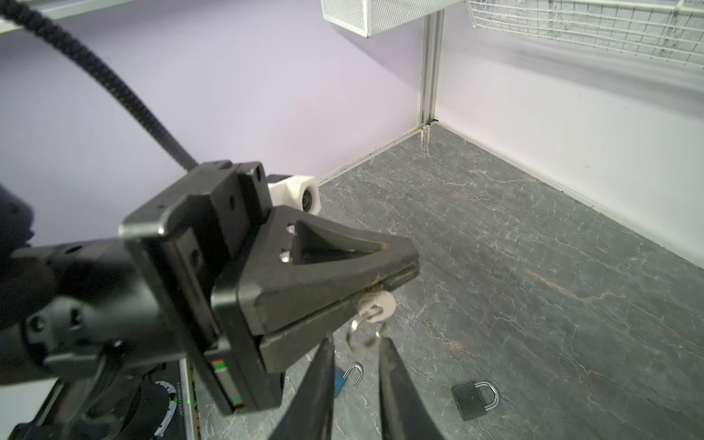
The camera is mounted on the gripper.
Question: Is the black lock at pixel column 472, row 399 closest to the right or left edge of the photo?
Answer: right

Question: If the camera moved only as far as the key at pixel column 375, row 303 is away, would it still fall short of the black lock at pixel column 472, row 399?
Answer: yes

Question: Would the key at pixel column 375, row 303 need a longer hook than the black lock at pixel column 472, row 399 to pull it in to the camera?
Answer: no

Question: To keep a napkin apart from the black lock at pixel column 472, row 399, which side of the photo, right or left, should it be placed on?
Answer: left

